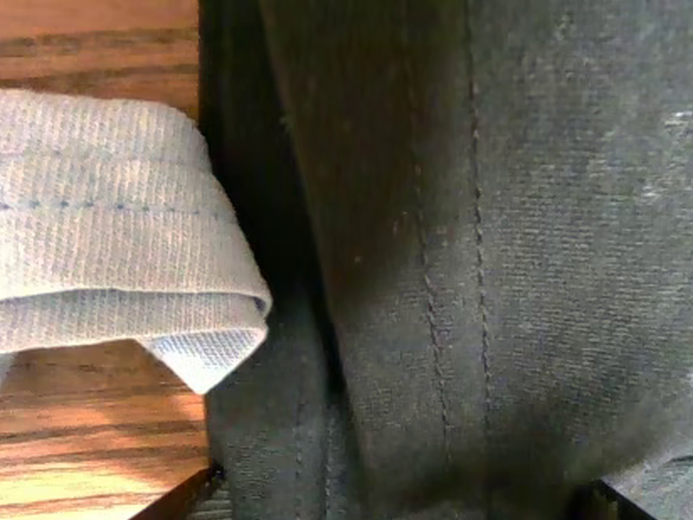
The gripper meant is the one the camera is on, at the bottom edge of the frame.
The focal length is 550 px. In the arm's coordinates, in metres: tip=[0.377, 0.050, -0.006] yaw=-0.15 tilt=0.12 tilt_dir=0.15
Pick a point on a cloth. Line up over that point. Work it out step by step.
Cloth: pixel (54, 238)
Spot straight below the gripper: (396, 496)
Gap right in the image ≈ -0.039 m
Gap up in the image ≈ 0.052 m
Image right, in the arm's axes = (cos(yaw), sin(yaw)) = (cos(-0.15), sin(-0.15)) = (0.989, -0.149)
Image up, in the arm's axes = (-sin(yaw), cos(yaw)) = (0.149, 0.989)
Move = gap right · image right + gap up · image up = -0.039 · (0.989, -0.149) + 0.052 · (0.149, 0.989) = (-0.031, 0.057) m
Goal = tip + move = (0.377, 0.050) + (-0.031, 0.057) = (0.346, 0.107) m
Length of the move = √((-0.031)² + 0.057²) = 0.065 m
Already lined up (within 0.02 m)? 0.065 ≥ 0.02, so no
